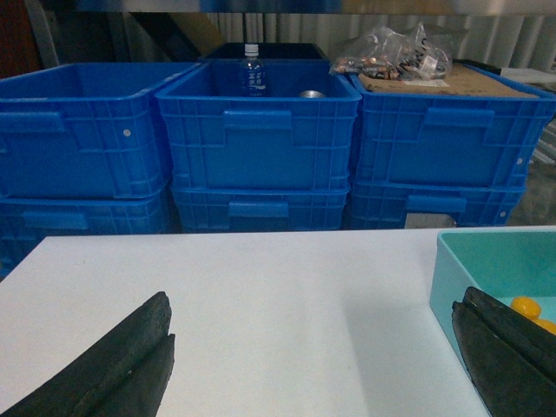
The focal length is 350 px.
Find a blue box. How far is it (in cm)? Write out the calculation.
Pixel: (281, 141)
Endpoints: (167, 125), (352, 125)
Size in pixels = 352 - 167 = 185 px
Real size: about 29.2 cm
Depth = focal length * real size / size in pixels = 350 * 29.2 / 185 = 55.2 cm
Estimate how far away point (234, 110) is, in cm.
53.2
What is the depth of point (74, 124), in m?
0.51
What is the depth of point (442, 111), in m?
0.56
